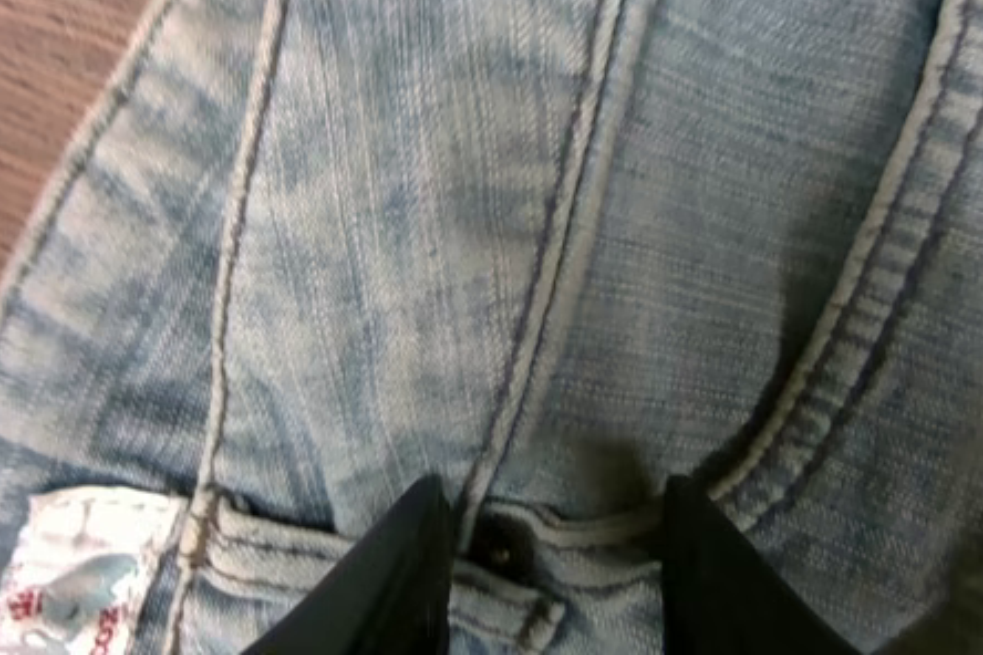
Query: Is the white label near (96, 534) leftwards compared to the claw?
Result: yes
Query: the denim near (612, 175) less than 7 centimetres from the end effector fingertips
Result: yes
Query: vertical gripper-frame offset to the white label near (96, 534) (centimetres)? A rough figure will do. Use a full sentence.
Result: The vertical component of the white label near (96, 534)'s offset from the gripper axis, in the wrist image, is 1 centimetre down.
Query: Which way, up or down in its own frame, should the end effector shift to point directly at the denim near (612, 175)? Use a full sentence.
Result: In the end effector's frame, the vertical direction toward the denim near (612, 175) is up.
